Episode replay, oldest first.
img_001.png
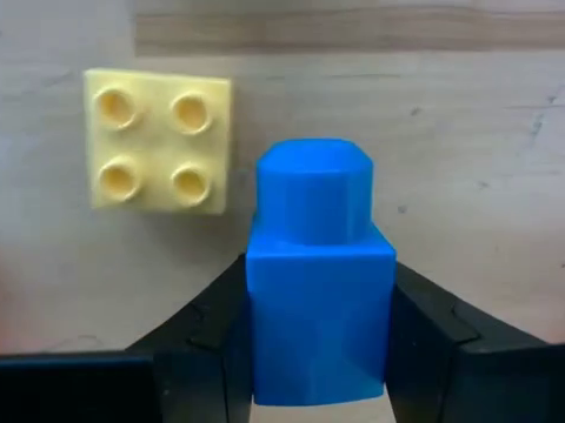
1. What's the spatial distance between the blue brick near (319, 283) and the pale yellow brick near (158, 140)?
0.048 metres
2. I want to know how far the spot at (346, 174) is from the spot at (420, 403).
0.047 metres
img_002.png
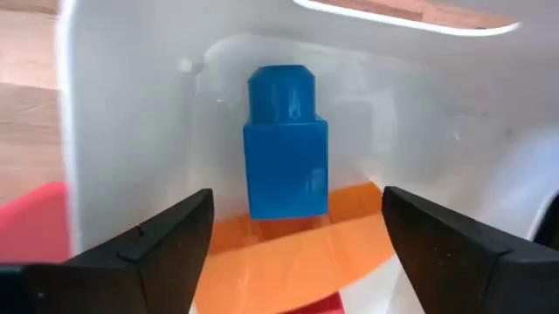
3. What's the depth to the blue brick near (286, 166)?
0.107 metres
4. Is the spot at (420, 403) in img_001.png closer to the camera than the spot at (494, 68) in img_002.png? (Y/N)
Y
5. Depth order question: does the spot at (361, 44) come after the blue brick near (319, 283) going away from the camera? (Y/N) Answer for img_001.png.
Y
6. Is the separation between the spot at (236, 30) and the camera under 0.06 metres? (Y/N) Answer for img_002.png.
N
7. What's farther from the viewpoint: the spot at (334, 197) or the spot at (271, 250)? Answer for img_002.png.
the spot at (334, 197)
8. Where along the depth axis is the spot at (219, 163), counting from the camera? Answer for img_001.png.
0.089 metres
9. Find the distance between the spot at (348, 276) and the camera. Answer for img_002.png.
0.125 metres
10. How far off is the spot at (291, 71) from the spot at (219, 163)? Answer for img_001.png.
0.035 metres
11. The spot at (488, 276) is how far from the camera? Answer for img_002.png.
0.061 metres
